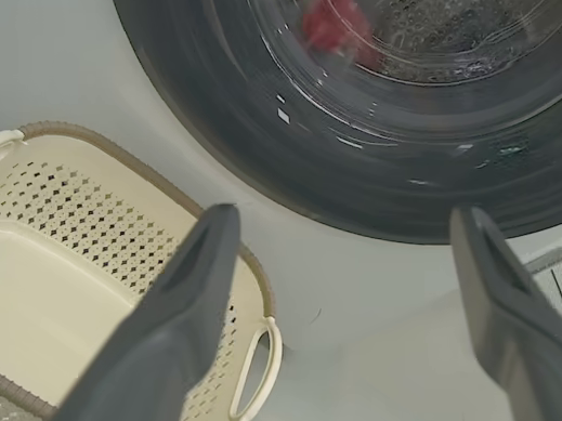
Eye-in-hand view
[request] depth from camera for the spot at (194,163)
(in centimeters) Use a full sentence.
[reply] The spot at (194,163) has a depth from the camera of 53.0 centimeters.
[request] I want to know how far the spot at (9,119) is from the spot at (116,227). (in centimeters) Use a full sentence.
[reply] The distance separating the spot at (9,119) and the spot at (116,227) is roughly 14.3 centimeters.
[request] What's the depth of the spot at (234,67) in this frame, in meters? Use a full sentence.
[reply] Relative to the camera, the spot at (234,67) sits at a depth of 0.422 meters.
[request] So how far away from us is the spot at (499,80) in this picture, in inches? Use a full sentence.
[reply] Looking through the camera, the spot at (499,80) is about 17.2 inches away.
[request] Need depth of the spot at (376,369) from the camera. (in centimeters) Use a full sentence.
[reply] The range from the camera to the spot at (376,369) is 95.9 centimeters.
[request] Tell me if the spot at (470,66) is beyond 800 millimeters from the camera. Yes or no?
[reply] No
